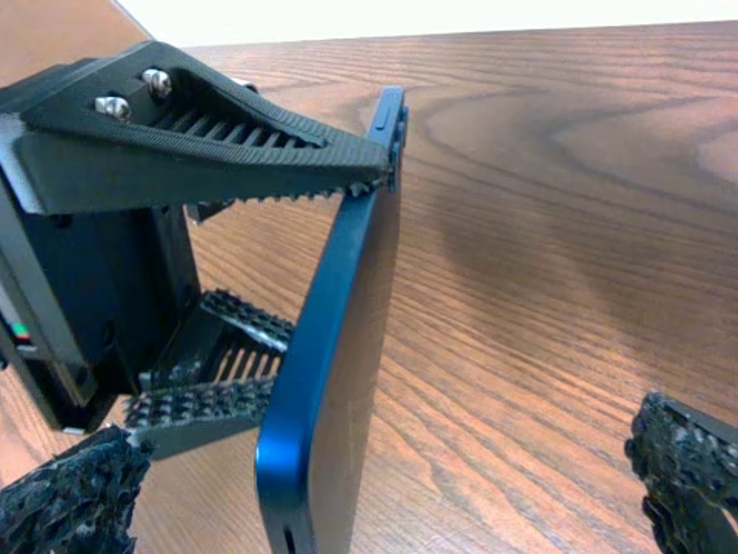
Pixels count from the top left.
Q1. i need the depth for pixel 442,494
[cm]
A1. 27.9 centimeters from the camera.

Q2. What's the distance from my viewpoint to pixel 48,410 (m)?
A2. It's roughly 0.147 meters from the lens.

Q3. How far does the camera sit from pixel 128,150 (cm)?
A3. Roughly 9.8 centimeters from the viewpoint.

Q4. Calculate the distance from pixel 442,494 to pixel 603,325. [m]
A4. roughly 0.130 meters

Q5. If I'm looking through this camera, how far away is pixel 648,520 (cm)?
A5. Close to 8.2 centimeters.

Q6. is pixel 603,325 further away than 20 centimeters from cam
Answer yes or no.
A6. yes

